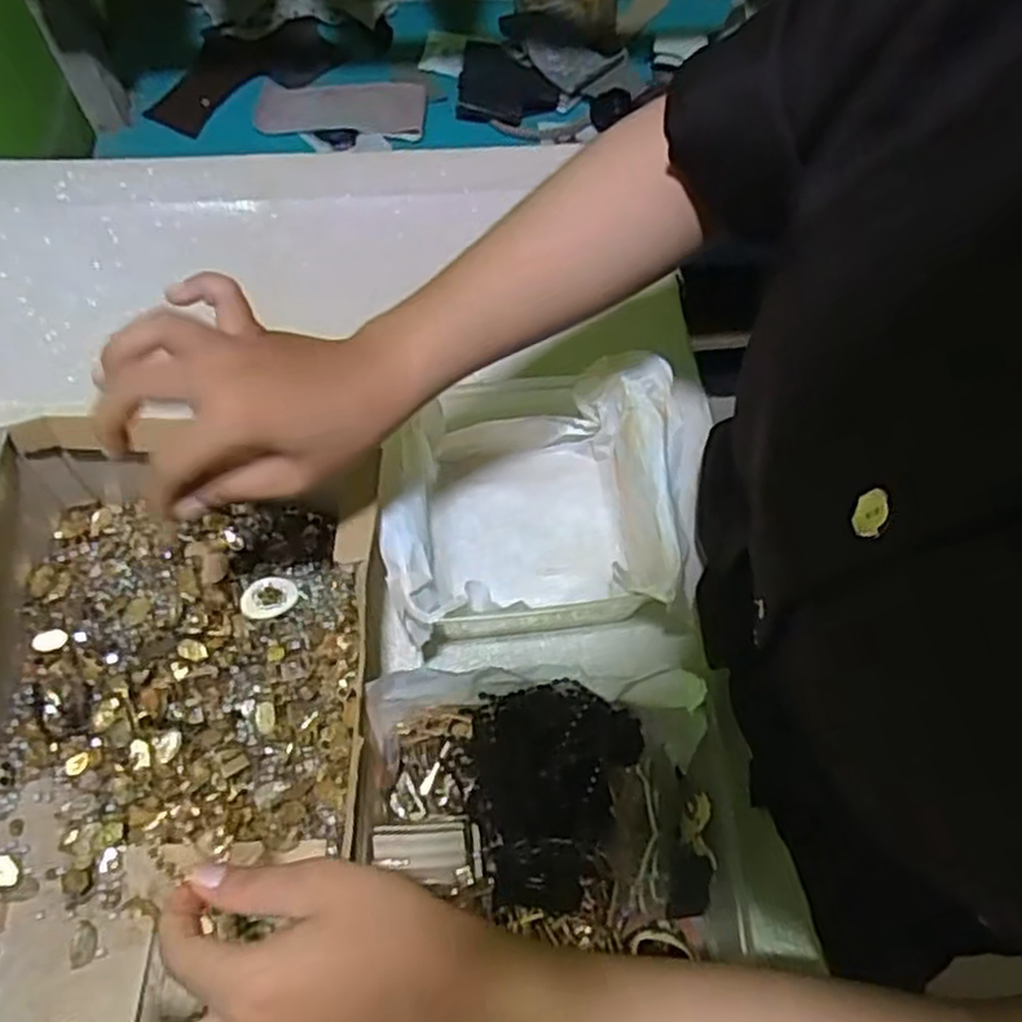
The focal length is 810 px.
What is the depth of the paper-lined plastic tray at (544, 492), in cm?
53.8
